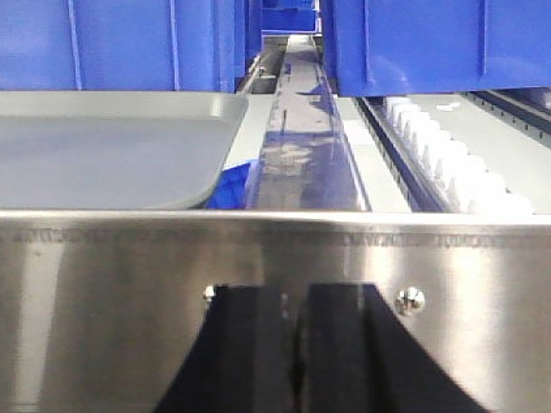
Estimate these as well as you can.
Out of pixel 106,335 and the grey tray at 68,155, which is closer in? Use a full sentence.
Out of pixel 106,335 and the grey tray at 68,155, closest to the camera is pixel 106,335.
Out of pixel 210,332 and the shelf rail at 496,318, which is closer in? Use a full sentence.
Out of pixel 210,332 and the shelf rail at 496,318, closest to the camera is pixel 210,332.
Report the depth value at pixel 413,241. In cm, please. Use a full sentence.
Pixel 413,241 lies at roughly 17.6 cm from the camera.
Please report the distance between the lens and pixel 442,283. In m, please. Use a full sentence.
Relative to the camera, pixel 442,283 sits at a depth of 0.181 m.
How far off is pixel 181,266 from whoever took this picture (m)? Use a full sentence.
The distance from the camera to pixel 181,266 is 0.181 m.
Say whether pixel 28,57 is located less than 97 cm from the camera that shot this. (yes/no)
yes
